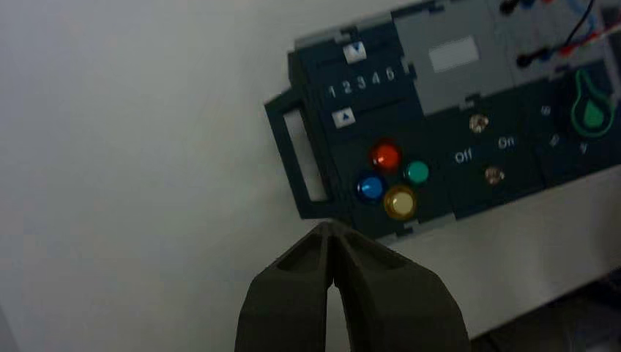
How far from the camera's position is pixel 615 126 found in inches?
12.79

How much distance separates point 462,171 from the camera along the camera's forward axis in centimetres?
31.8

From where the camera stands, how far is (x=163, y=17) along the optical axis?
37.5 cm

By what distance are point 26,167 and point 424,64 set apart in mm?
466

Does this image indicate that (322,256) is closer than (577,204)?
Yes

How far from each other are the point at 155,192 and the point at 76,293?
0.511 feet

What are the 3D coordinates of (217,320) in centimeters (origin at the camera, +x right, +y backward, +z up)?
(-11.5, -39.1, -17.7)

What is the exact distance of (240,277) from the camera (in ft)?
1.28

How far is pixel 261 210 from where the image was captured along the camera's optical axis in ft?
1.27

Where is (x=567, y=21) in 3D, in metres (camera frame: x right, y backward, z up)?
(0.265, -0.323, 0.160)

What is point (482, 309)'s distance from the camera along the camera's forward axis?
405mm

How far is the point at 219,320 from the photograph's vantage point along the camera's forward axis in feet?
1.28

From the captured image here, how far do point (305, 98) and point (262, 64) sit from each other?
0.11 meters

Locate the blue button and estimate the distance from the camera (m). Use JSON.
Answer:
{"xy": [371, 188], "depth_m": 0.305}

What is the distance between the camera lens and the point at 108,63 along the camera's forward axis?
37.5 cm

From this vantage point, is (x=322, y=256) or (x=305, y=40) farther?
(x=305, y=40)

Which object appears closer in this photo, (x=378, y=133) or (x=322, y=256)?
(x=322, y=256)

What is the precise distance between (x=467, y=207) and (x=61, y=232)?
0.46 m
